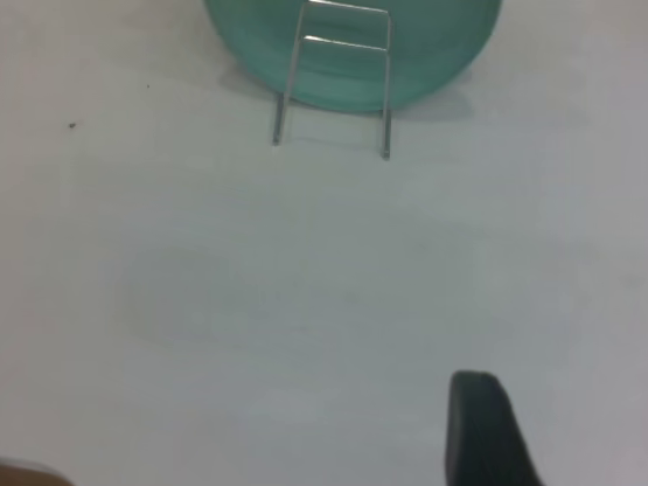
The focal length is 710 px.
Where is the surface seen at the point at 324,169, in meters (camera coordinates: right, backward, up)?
(0.000, -0.532, 0.055)

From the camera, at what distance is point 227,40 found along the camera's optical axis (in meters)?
0.520

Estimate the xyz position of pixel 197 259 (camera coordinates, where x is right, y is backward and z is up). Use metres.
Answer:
(-0.086, -0.484, -0.012)

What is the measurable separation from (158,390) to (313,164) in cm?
20.3

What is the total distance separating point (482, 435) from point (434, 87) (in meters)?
0.463

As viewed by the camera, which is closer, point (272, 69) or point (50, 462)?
point (50, 462)

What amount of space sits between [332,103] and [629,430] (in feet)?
1.015

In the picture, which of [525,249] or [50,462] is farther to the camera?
[525,249]

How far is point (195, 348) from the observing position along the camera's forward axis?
44.9 cm

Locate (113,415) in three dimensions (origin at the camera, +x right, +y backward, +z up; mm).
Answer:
(-125, -423, -103)

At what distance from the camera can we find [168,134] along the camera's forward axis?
0.540 metres

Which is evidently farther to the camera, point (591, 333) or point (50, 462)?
point (591, 333)

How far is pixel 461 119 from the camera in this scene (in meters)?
0.568

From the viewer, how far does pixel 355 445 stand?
1.390ft

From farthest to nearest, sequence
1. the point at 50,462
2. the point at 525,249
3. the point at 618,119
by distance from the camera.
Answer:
the point at 618,119
the point at 525,249
the point at 50,462

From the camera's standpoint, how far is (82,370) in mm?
437

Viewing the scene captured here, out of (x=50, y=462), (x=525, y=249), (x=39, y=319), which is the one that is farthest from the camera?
(x=525, y=249)

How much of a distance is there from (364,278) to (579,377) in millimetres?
151

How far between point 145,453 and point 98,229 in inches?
6.37

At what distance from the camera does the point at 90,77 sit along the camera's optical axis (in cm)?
56.5

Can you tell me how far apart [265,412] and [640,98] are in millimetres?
403

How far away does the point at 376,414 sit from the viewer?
0.435 meters

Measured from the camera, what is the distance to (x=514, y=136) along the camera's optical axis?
0.563 meters
